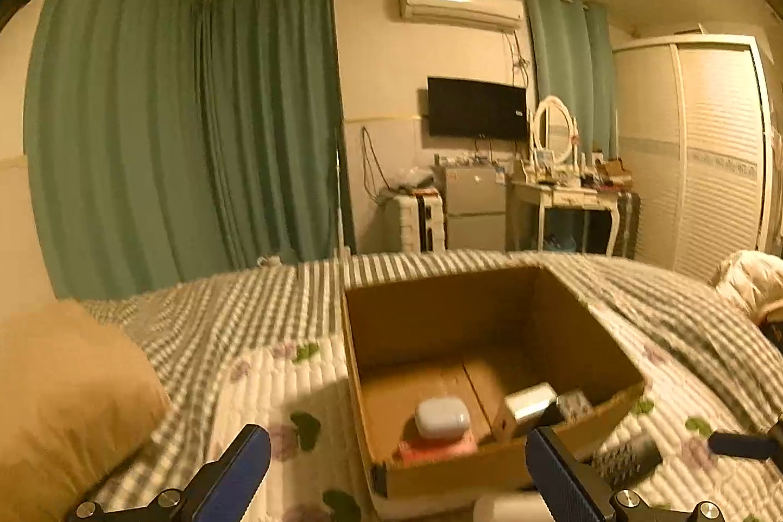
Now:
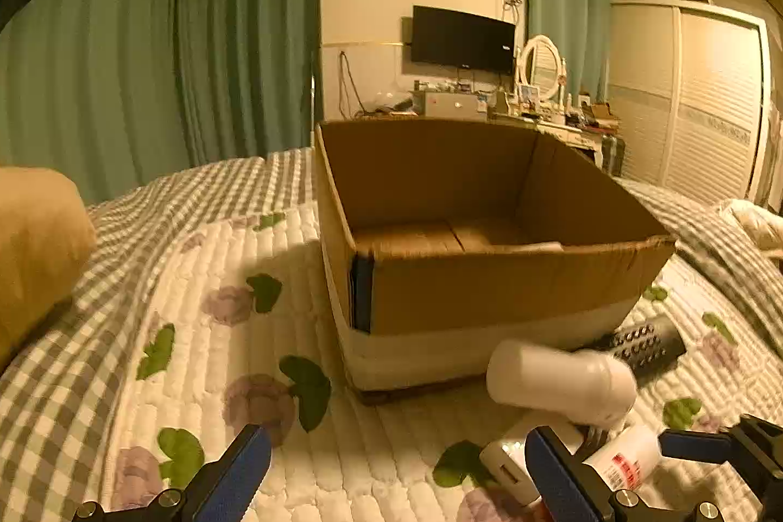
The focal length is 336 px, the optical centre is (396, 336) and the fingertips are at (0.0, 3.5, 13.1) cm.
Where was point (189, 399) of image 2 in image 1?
[255, 521]
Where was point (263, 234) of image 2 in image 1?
[301, 367]
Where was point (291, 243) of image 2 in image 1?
[325, 380]
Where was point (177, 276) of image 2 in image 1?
[231, 409]
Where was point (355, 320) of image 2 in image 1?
[376, 489]
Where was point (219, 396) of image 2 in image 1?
[278, 519]
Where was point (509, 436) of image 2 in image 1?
out of view
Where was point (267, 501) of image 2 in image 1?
out of view
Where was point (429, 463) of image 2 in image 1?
out of view
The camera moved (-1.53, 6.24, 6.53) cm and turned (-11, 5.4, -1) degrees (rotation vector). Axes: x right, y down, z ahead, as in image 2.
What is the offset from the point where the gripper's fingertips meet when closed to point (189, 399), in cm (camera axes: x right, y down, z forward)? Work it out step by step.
Match in image 1: (255, 521)
Lens distortion: too large to triangulate
Depth by eye ≈ 16.2 cm
Right of the camera ≈ -11.8 cm
Down from the camera ≈ 3.6 cm
From the fingertips = (right, down, depth) - fingertips = (-11.8, 3.6, 16.2) - (0.0, 3.5, 13.1) = (-11.8, 0.1, 3.1) cm
Between the fingers? no
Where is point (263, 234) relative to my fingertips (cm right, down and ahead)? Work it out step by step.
Match in image 1: (301, 367)
Lens distortion: too large to triangulate
Depth by eye ≈ 30.0 cm
Right of the camera ≈ -13.1 cm
Down from the camera ≈ -10.0 cm
From the fingertips = (right, down, depth) - fingertips = (-13.1, -10.0, 30.0) - (0.0, 3.5, 13.1) = (-13.1, -13.5, 16.9) cm
Between the fingers? no
